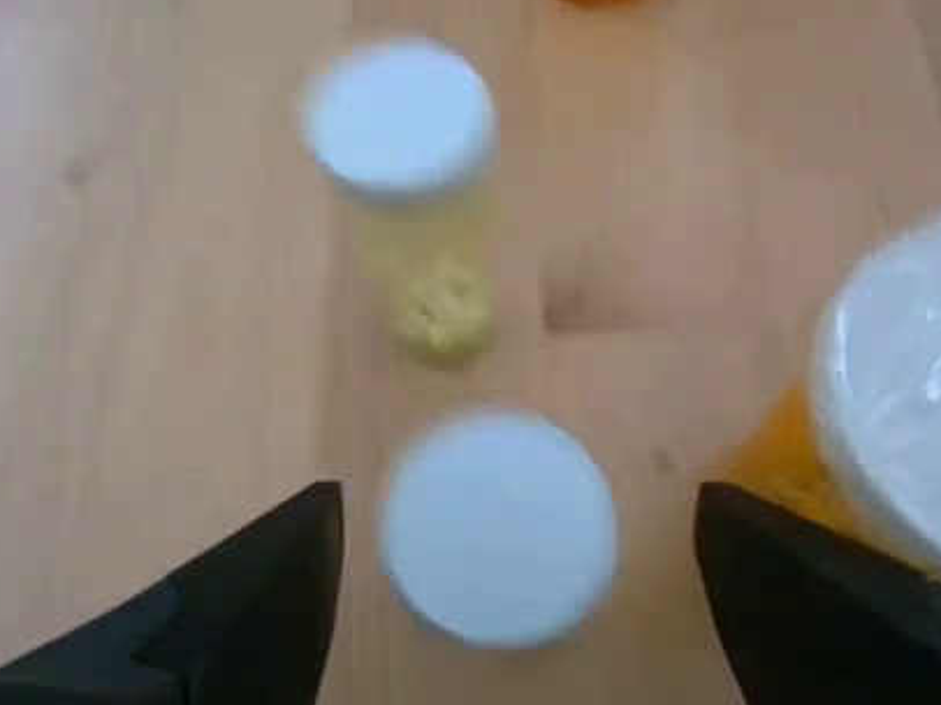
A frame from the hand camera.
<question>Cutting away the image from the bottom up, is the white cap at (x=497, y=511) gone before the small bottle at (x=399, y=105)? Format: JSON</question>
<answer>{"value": "yes"}</answer>
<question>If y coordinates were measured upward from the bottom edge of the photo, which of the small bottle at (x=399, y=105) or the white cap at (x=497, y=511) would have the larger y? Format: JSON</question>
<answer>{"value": "the small bottle"}</answer>
